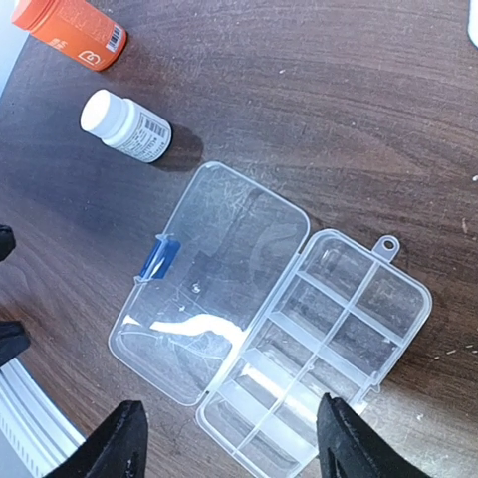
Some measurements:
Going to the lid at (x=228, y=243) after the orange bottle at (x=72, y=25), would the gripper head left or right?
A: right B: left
A
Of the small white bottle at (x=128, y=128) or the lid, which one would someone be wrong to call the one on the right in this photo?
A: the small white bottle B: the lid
A
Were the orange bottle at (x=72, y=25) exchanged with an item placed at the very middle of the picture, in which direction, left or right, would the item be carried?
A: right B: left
B
